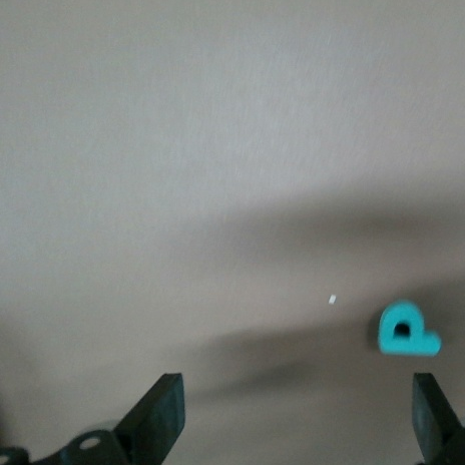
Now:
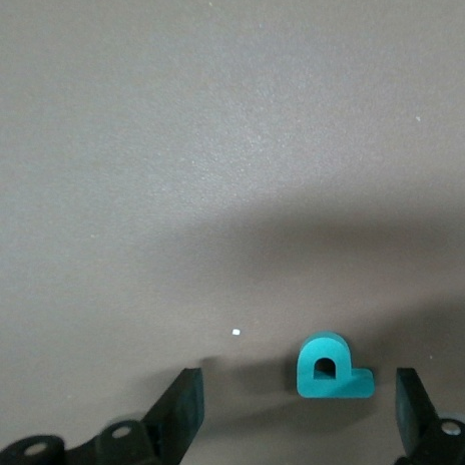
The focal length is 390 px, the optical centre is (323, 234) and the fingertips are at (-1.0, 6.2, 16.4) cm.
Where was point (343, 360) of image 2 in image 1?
[417, 324]
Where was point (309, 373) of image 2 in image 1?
[389, 333]
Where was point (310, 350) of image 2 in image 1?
[390, 314]
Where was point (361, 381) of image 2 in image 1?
[430, 342]
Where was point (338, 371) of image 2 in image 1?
[412, 332]
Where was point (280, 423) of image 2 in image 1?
[361, 373]
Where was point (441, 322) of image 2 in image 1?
out of view
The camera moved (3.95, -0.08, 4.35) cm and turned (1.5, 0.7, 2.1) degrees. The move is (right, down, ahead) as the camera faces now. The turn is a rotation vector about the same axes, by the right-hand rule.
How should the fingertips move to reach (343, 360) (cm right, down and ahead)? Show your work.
Match in image 1: (417, 324)
Lens distortion: small
With the camera's turn undone = (417, 324) rotated by (-1.5, -0.7, -2.1) degrees = (416, 331)
Disparity in x = 416 - 343 = 73 px
Pixels from centre = 416 - 323 = 93 px
Depth = (focal length * move right - pixels from centre * move ahead) / disparity = (390 * 3.95 - 93 * 4.35) / 73 = (1540.5 - 404.55) / 73 = 1135.95 / 73 = 15.6 cm
Right of the camera = (x - centre x) * depth / focal length = (343 - 323) * 15.6 / 390 = 0.8 cm
Down from the camera = (y - centre y) * depth / focal length = (360 - 234) * 15.6 / 390 = 5.0 cm
Offset = (right, down, depth) - fingertips = (0.8, 5.0, 15.6) - (-1.0, 6.2, 16.4) = (1.8, -1.2, -0.8) cm
Would the fingertips close on that exact spot? maybe
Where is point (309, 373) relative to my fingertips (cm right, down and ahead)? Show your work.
Match in image 1: (389, 333)
Lens distortion: small
With the camera's turn undone = (389, 333) rotated by (-1.5, -0.7, -2.1) degrees = (388, 341)
Disparity in x = 388 - 309 = 79 px
Pixels from centre = 388 - 323 = 65 px
Depth = (focal length * move right - pixels from centre * move ahead) / disparity = (390 * 3.95 - 65 * 4.35) / 79 = (1540.5 - 282.75) / 79 = 1257.75 / 79 = 15.9 cm
Right of the camera = (x - centre x) * depth / focal length = (309 - 323) * 15.9 / 390 = -0.6 cm
Down from the camera = (y - centre y) * depth / focal length = (373 - 234) * 15.9 / 390 = 5.7 cm
Offset = (right, down, depth) - fingertips = (-0.6, 5.7, 15.9) - (-1.0, 6.2, 16.4) = (0.4, -0.5, -0.5) cm
Would the fingertips close on that exact spot? yes
